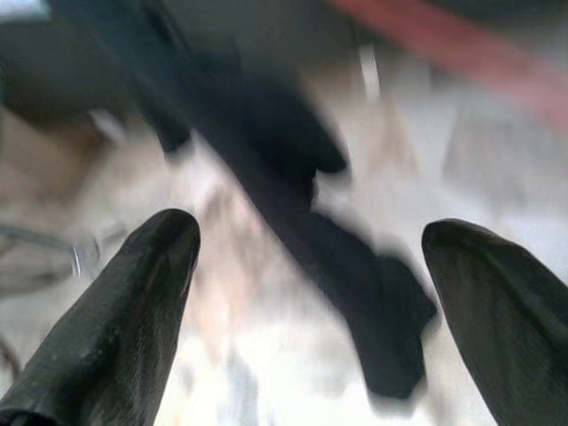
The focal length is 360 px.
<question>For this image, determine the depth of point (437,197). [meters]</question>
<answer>0.845</answer>
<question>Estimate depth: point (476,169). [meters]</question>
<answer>0.846</answer>
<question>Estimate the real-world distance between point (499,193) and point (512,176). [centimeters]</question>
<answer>5.3</answer>
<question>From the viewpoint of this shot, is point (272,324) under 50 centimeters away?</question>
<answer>No.</answer>
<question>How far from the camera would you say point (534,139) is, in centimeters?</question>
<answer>83.5</answer>
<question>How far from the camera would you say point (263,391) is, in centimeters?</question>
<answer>78.7</answer>
